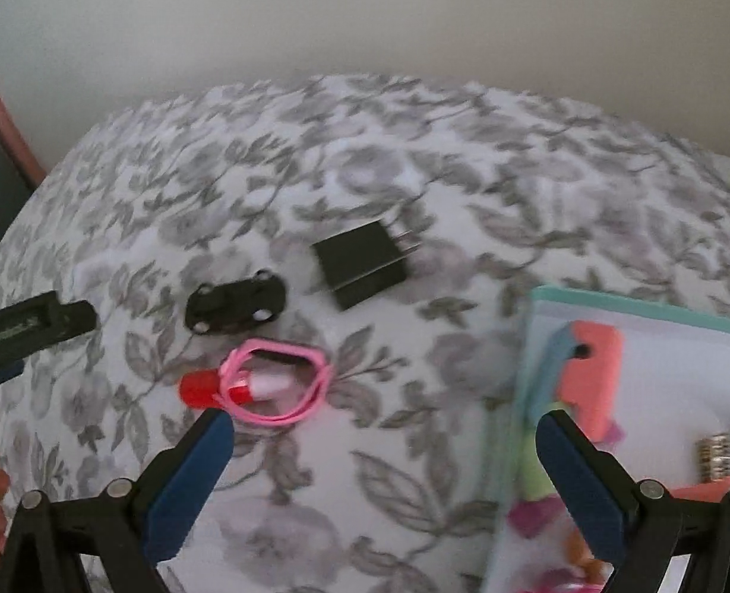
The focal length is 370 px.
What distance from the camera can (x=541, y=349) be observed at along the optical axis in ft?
0.648

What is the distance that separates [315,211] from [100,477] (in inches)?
10.84

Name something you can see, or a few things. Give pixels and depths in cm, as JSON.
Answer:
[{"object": "plain cream wall", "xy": [376, 5], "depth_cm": 35.2}, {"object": "teal tray", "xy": [667, 310], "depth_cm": 16.9}]

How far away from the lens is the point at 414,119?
1.114 ft

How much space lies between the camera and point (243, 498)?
0.183 meters

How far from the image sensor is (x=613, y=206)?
0.235m

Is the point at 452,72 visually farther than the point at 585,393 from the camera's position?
Yes

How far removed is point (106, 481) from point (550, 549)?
0.969 ft

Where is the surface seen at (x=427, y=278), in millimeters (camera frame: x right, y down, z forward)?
(42, -12, 239)

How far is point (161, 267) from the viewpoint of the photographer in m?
0.283

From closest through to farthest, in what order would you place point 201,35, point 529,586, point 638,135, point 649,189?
point 529,586 → point 649,189 → point 638,135 → point 201,35

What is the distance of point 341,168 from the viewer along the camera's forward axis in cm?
29.9

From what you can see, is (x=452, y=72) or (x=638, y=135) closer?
(x=638, y=135)

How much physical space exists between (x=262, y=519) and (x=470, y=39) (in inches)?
20.15

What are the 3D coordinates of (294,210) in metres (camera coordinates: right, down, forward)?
(-0.058, -0.071, 0.294)

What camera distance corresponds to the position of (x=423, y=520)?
0.538 feet

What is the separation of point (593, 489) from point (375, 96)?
419 millimetres

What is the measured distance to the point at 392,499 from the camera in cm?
17.3
